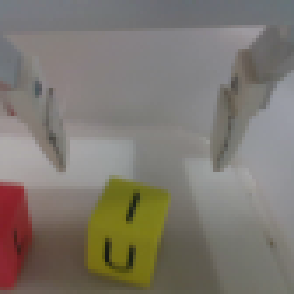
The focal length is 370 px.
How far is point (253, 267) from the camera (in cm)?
21.3
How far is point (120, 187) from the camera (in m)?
0.19
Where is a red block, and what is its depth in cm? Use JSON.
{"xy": [12, 225], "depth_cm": 17.0}
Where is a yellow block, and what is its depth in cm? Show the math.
Position in the image: (127, 229)
Edges: (89, 223), (160, 239)
Size in pixels = √((160 - 89)² + (239 - 223)²) = 73 px
Actual size ≈ 3.5 cm
Depth = focal length · actual size / size in pixels = 370 · 3.5 / 73 = 17.7 cm
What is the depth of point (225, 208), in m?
0.24
